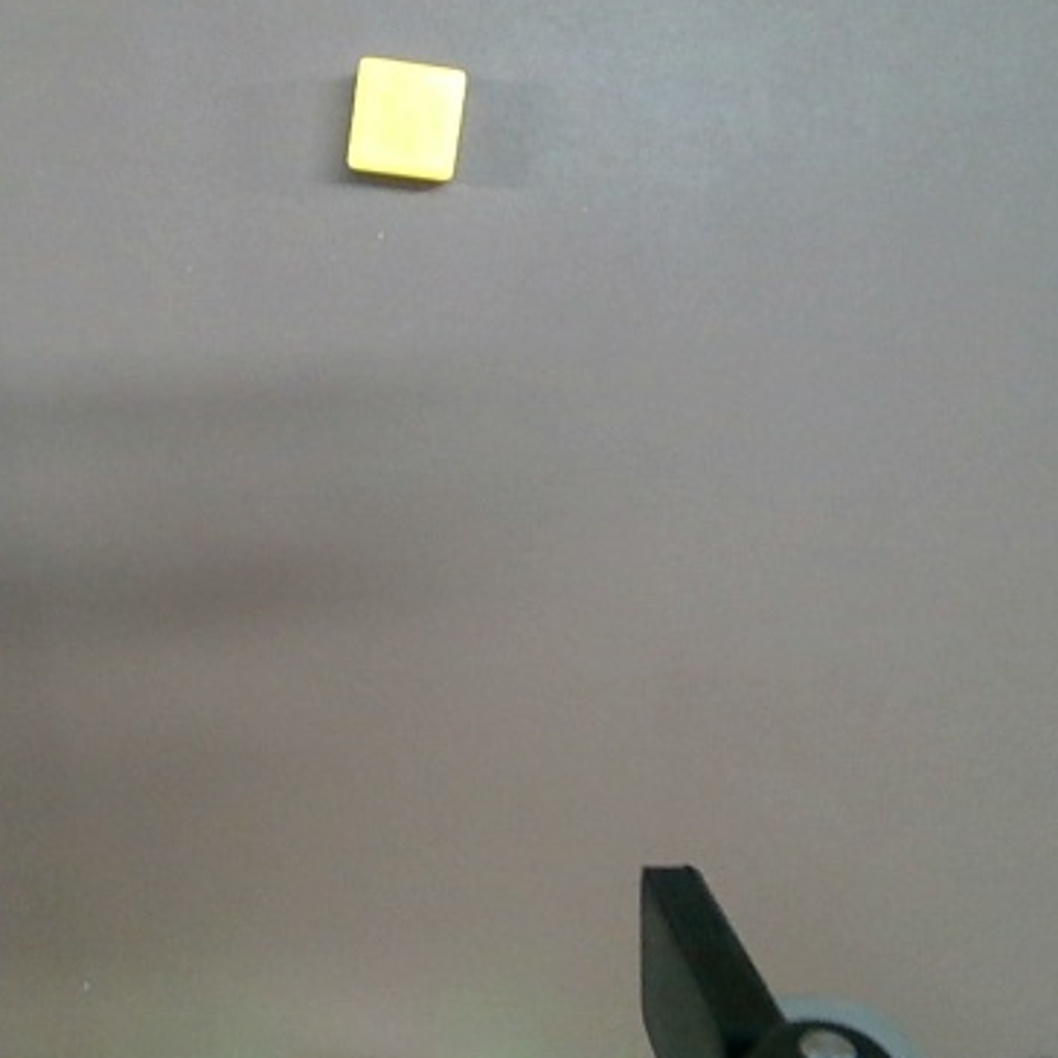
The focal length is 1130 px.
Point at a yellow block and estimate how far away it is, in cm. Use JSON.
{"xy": [408, 103], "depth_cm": 52.0}
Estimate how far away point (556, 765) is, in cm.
64.4
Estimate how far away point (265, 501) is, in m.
0.612
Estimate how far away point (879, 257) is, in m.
0.572
